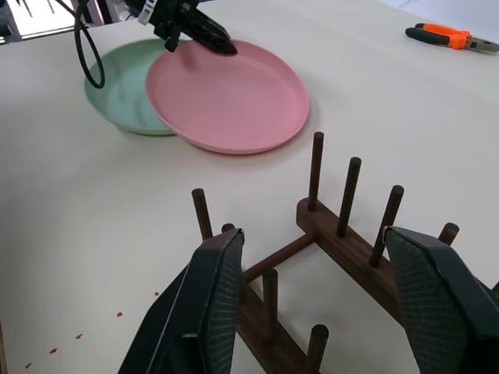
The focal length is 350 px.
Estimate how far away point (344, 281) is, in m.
0.271
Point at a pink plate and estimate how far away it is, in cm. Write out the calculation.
Location: (240, 103)
Opposite edges: (148, 97), (307, 97)
Apparent size = 307 - 148 = 159 px
True size ≈ 18.0 cm
Distance = focal length * true size / apparent size = 350 * 18.0 / 159 = 39.6 cm
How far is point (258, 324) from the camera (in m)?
0.233
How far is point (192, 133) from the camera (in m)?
0.374
